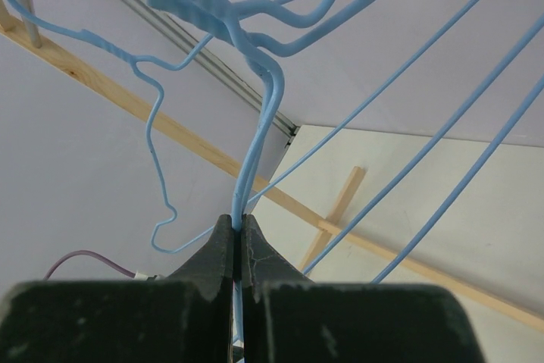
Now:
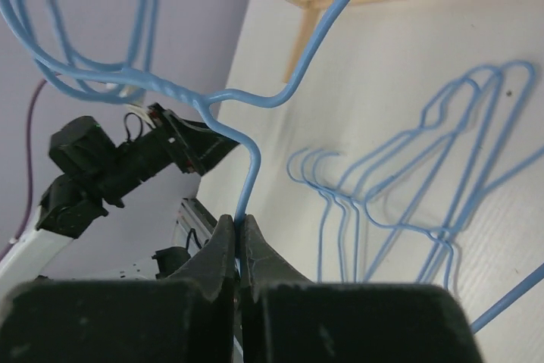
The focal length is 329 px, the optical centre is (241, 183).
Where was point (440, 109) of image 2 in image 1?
out of view
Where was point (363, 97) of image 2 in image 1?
hidden
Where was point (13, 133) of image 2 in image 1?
[12, 258]
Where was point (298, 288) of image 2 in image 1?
on the gripper
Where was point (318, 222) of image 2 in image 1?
out of view
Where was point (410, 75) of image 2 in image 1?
hidden
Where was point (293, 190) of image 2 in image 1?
out of view
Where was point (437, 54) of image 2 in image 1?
hidden
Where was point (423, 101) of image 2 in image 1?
out of view
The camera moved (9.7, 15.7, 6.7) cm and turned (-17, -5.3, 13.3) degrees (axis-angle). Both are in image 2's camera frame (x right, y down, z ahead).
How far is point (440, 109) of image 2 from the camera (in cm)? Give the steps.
Same point in image 1: out of view, so can't triangulate
Depth ≈ 36.6 cm
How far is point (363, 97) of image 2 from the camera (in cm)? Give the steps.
Same point in image 1: hidden, so can't triangulate
Depth ≈ 45.9 cm
